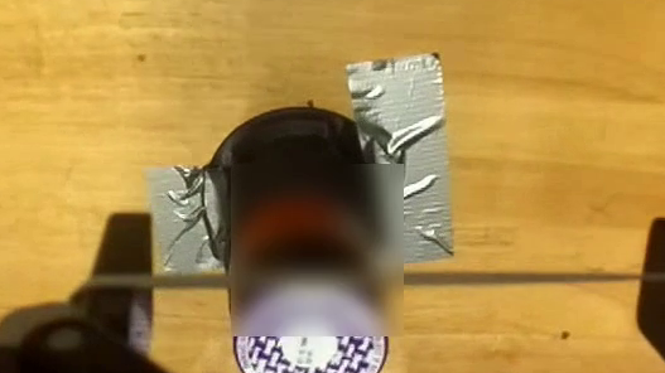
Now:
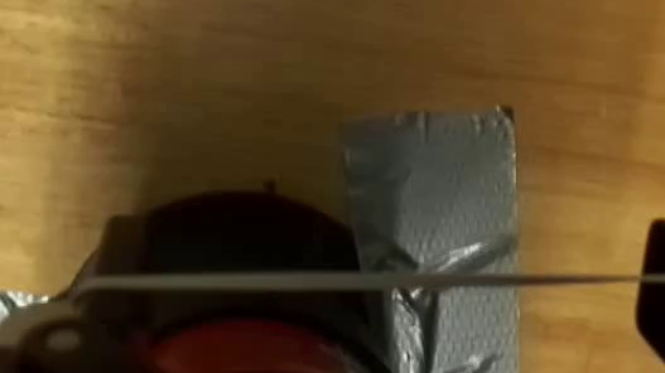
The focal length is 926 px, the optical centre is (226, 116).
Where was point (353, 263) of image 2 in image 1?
[356, 142]
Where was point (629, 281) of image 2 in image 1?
[508, 136]
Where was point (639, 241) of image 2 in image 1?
[513, 115]
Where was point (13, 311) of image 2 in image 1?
[183, 177]
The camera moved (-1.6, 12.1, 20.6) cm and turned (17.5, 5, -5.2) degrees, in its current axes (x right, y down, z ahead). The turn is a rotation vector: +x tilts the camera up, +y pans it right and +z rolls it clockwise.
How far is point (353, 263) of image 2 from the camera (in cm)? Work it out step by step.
Same point in image 1: (356, 142)
Lens distortion: small
Corrected for the turn = (356, 142) rotated by (-17.5, -5, 5.2) degrees = (263, 444)
Disparity in y = 444 - 263 = 181 px
Pixels from centre = 444 - 116 = 328 px
Depth = (focal length * move down - pixels from centre * move ahead) / disparity = (926 * 12.1 - 328 * 20.6) / 181 = (11204.6 - 6756.8) / 181 = 4447.8 / 181 = 24.6 cm
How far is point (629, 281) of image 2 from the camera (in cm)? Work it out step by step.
Same point in image 1: (508, 136)
Lens distortion: small
Corrected for the turn = (508, 136) rotated by (-17.5, -5, 5.2) degrees = (419, 449)
Disparity in x = 419 - 629 = -210 px
Pixels from centre = 419 - 226 = 193 px
Depth = (focal length * move right - pixels from centre * move ahead) / disparity = (926 * (-1.6) - 193 * 20.6) / (-210) = (-1481.6 - 3975.8) / (-210) = -5457.4 / (-210) = 26.0 cm
